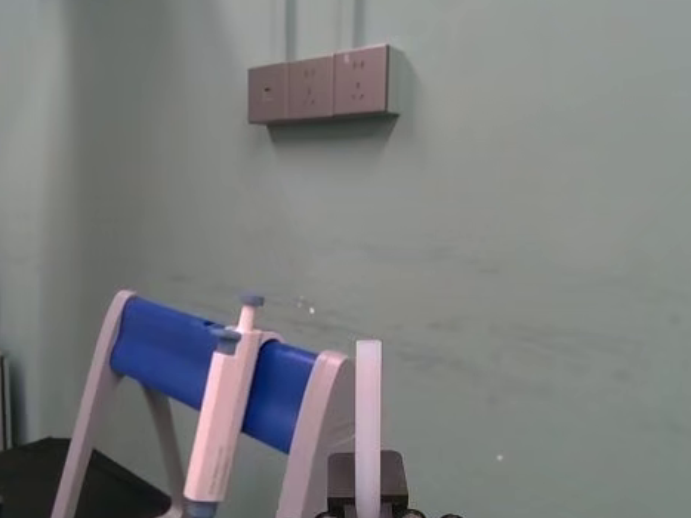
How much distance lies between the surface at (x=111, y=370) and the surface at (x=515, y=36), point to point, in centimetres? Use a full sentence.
As the crow flies, the surface at (x=111, y=370) to the surface at (x=515, y=36) is 57.5 centimetres.

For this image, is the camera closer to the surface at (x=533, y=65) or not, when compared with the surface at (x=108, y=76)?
Yes

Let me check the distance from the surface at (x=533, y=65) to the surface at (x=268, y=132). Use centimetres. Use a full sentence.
The estimated distance from the surface at (x=268, y=132) to the surface at (x=533, y=65) is 42.9 centimetres.

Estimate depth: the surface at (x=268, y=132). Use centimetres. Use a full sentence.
The surface at (x=268, y=132) has a depth from the camera of 93.4 centimetres.

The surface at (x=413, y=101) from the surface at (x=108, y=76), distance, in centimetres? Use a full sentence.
The vector from the surface at (x=413, y=101) to the surface at (x=108, y=76) has a length of 75.9 centimetres.

